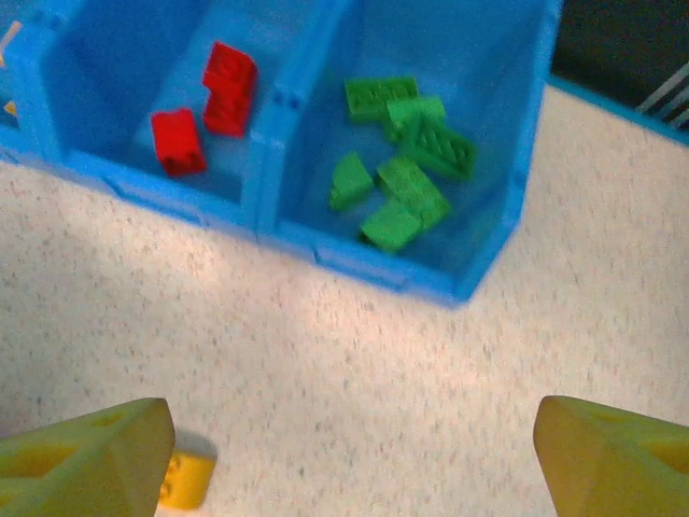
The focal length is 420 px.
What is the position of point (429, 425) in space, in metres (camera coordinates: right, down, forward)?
(0.061, 0.121, 0.311)

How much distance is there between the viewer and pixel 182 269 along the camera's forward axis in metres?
0.33

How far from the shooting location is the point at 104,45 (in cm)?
28.8

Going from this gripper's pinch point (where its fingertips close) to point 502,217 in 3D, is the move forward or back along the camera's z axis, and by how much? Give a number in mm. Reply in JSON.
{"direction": "forward", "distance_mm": 150}

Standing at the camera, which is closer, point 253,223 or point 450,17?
point 253,223

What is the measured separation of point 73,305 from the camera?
31.2 cm

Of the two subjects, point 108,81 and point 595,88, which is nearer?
point 108,81

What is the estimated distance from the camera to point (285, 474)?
292 millimetres

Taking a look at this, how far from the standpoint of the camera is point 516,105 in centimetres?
29.0

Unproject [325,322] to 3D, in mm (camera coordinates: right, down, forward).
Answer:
(-16, 46, 326)

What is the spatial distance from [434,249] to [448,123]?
0.410 ft

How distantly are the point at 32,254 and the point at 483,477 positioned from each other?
0.38 meters

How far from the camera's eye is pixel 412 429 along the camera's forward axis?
0.31 meters

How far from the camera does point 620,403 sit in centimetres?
33.0

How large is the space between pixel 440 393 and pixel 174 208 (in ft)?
0.78

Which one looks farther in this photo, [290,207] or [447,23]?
[447,23]

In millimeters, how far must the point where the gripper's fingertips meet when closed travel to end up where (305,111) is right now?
213

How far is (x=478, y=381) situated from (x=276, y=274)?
0.18 m

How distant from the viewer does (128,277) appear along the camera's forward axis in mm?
322

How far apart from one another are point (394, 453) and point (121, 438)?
0.26 metres

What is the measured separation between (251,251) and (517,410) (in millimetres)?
241

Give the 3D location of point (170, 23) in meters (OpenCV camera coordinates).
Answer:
(-0.148, -0.202, 0.352)

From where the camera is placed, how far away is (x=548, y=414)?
8.8 centimetres

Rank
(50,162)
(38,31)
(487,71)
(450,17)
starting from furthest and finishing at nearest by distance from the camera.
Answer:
(487,71)
(450,17)
(50,162)
(38,31)

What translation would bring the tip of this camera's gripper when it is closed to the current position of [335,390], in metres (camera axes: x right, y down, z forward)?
(-0.009, 0.060, 0.219)

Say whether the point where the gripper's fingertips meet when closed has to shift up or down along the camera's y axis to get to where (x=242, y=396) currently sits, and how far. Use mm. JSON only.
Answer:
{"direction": "down", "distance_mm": 62}

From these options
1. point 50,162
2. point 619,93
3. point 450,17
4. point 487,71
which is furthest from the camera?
point 619,93
